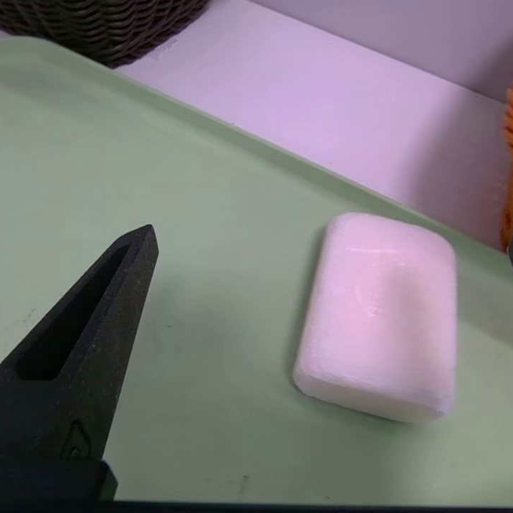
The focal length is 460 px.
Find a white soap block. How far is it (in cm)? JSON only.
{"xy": [375, 365], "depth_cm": 17.1}
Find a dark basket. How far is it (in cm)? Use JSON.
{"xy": [108, 29], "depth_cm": 27.7}
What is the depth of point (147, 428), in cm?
17.2
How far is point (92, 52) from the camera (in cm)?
29.0
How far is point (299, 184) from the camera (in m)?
0.258
